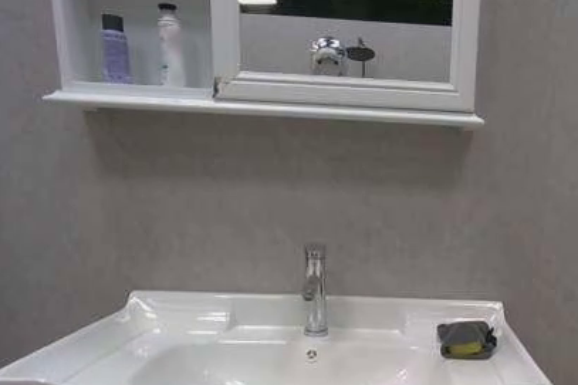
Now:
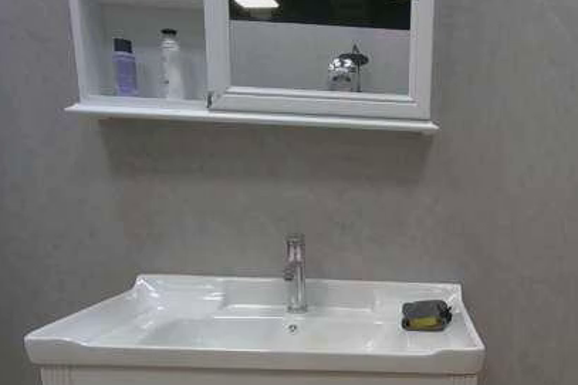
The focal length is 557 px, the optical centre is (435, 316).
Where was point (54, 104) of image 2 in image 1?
[32, 92]
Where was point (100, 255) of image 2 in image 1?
[87, 268]
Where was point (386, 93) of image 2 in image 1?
[424, 80]
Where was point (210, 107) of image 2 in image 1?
[217, 96]
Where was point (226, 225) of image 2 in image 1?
[233, 234]
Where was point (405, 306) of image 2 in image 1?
[441, 328]
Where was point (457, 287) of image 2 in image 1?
[499, 305]
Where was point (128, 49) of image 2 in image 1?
[119, 26]
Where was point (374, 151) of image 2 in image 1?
[404, 149]
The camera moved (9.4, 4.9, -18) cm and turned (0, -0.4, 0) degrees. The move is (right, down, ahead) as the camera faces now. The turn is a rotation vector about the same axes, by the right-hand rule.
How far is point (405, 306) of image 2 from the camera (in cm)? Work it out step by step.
Same point in image 1: (441, 328)
Lens distortion: small
With the camera's turn undone = (441, 328) rotated by (0, 0.4, 0) degrees = (445, 328)
Shift in x = 445 − 405 = 40 px
Pixels from centre = 445 − 435 = 10 px
Depth = (focal length × move right − pixels from centre × move ahead) / shift = (557 × 9.4 − 10 × (-18)) / 40 = (5235.8 − (-180)) / 40 = 5415.8 / 40 = 135.4 cm
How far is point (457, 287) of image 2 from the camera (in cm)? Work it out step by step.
Same point in image 1: (499, 305)
Lens distortion: small
With the camera's turn undone = (499, 305) rotated by (0, 0.4, 0) degrees = (503, 305)
Shift in x = 503 − 457 = 46 px
Pixels from centre = 503 − 435 = 68 px
Depth = (focal length × move right − pixels from centre × move ahead) / shift = (557 × 9.4 − 68 × (-18)) / 46 = (5235.8 − (-1224)) / 46 = 6459.8 / 46 = 140.4 cm
